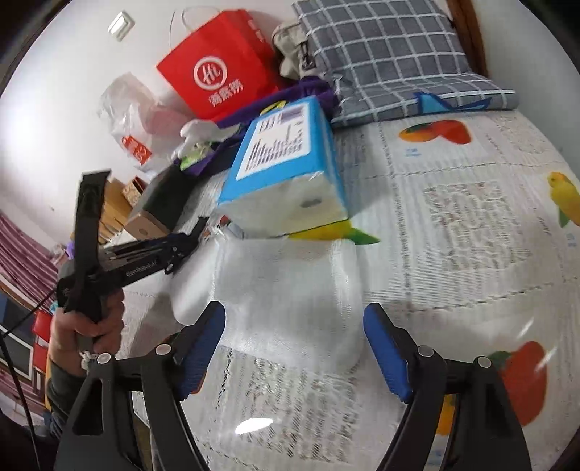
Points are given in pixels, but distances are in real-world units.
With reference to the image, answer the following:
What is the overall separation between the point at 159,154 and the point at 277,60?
0.38 m

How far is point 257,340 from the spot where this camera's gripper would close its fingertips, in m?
0.05

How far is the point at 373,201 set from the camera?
0.17 metres

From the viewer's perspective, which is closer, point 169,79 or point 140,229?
point 140,229

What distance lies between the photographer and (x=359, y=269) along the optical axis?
0.14 meters

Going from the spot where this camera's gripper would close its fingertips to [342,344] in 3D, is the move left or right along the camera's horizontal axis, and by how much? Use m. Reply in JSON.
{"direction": "right", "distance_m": 0.027}

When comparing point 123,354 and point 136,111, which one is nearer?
point 123,354

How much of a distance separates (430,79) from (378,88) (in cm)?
9.6

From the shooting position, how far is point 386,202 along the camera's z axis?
0.542ft

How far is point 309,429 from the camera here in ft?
0.32

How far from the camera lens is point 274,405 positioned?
0.12 meters

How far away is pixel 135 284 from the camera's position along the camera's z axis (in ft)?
0.93

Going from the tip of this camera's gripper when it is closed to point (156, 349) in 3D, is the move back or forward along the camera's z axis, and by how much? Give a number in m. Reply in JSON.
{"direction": "back", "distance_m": 0.063}

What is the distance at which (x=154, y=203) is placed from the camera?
0.928ft

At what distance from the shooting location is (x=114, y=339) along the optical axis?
16.5 cm

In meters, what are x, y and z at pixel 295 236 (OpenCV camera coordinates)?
(0.001, -0.009, 0.188)

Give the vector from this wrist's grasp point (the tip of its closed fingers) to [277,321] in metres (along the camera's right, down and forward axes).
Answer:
(-0.013, 0.016, 0.022)

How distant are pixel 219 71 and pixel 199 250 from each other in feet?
1.34

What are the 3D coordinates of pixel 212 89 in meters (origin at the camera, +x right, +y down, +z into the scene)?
(-0.190, -0.363, 0.397)

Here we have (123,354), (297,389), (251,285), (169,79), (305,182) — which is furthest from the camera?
(169,79)

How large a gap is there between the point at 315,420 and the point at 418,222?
0.15 metres

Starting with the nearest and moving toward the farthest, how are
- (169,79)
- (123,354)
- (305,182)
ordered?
1. (305,182)
2. (123,354)
3. (169,79)

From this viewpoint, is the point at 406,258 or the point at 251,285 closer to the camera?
the point at 406,258

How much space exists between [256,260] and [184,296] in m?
0.09

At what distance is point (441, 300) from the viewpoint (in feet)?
0.35

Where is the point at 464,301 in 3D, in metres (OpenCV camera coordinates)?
(0.099, 0.032, 0.100)
